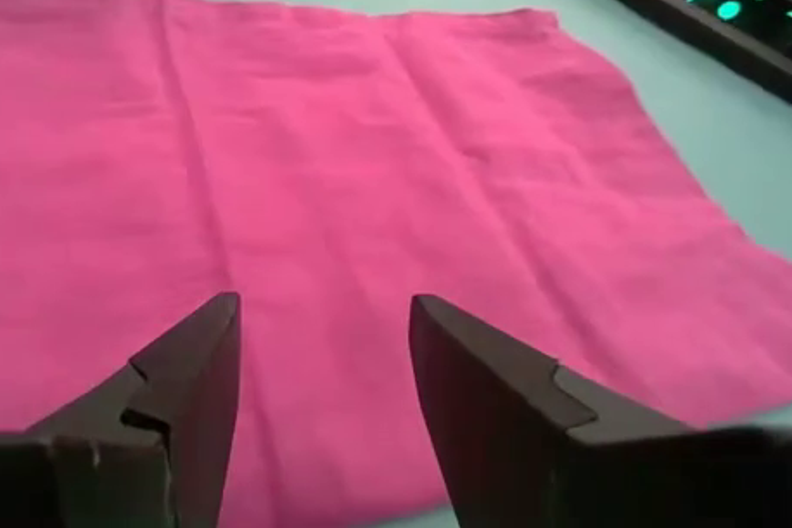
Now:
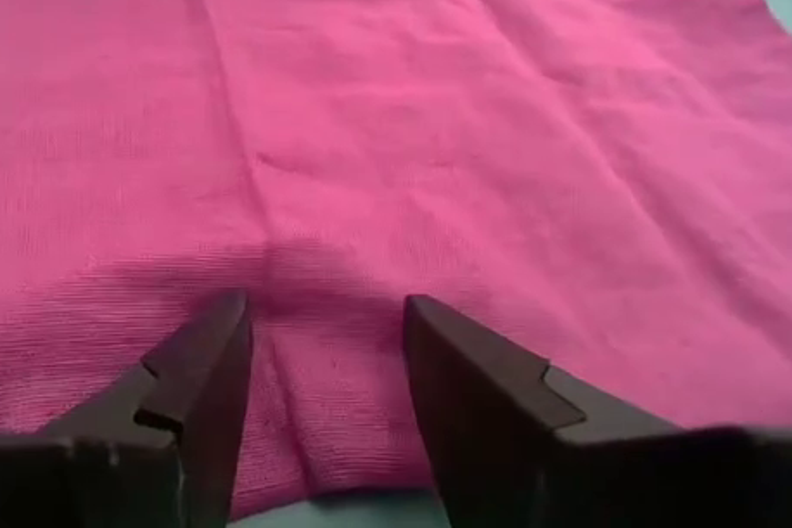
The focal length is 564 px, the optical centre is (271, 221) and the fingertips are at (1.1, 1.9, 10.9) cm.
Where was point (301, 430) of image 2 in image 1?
[276, 471]
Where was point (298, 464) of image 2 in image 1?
[270, 506]
